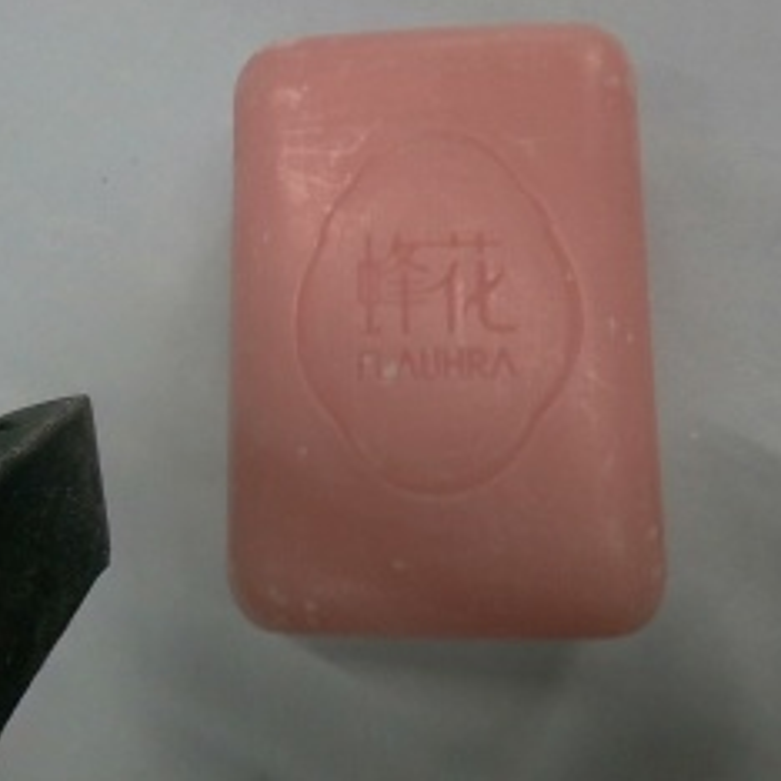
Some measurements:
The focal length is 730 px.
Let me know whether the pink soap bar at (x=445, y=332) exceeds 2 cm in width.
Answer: yes
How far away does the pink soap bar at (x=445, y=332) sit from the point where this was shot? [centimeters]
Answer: 8.3 cm
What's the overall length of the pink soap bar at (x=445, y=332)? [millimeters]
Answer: 72 mm
